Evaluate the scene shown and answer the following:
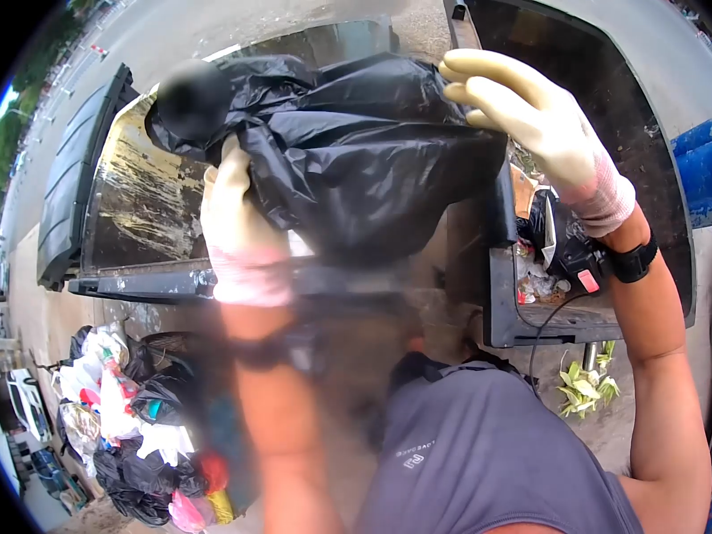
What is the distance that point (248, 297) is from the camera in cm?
19.8

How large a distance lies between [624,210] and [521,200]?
973 mm

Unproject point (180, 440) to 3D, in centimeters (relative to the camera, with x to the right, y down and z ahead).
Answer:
(-55.6, 50.7, 57.9)

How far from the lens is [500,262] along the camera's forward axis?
41.3cm

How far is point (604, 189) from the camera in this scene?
0.418ft

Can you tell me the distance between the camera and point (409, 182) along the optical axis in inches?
7.89

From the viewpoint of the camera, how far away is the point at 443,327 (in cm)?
126.3

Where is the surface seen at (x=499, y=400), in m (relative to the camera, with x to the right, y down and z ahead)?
(0.185, 0.173, 0.291)

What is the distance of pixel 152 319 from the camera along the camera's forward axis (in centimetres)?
175.2

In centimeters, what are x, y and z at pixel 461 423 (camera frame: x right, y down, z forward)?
(12.3, 18.7, 27.2)

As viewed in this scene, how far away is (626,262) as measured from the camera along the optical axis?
0.148 m

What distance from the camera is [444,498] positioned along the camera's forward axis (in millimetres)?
162

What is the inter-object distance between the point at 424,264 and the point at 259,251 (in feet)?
3.999

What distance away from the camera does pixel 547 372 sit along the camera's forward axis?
1.134 meters
